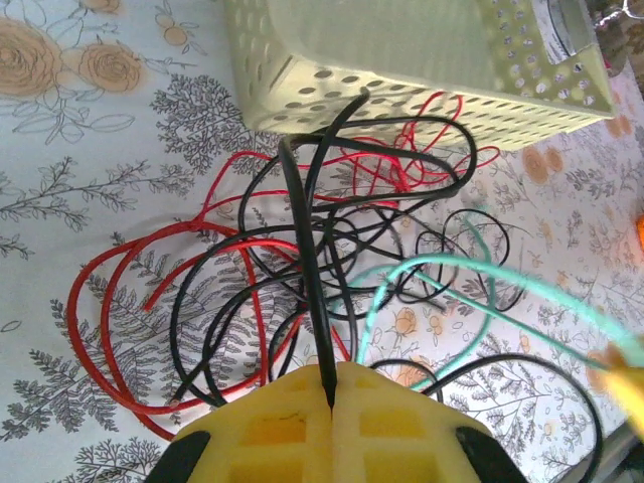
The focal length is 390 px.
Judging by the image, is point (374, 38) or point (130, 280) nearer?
point (130, 280)

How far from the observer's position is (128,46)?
20.4 centimetres

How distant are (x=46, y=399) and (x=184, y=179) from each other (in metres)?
0.114

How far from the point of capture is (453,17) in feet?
1.185

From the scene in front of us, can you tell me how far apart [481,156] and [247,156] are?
0.216m

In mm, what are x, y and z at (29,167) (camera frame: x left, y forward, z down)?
(130, 171, -33)

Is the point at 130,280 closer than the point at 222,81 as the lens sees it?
Yes

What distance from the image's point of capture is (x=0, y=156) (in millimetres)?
166

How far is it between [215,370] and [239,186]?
0.098 metres

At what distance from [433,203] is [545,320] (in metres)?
0.151

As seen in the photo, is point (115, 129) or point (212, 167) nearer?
point (115, 129)

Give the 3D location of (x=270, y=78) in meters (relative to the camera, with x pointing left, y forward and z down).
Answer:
(0.026, 0.182, -0.076)

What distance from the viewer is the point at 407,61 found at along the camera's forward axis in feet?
1.021

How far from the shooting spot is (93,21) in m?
0.198

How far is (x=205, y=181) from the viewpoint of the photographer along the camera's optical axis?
8.25 inches

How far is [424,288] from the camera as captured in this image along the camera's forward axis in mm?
273

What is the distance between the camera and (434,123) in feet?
0.837
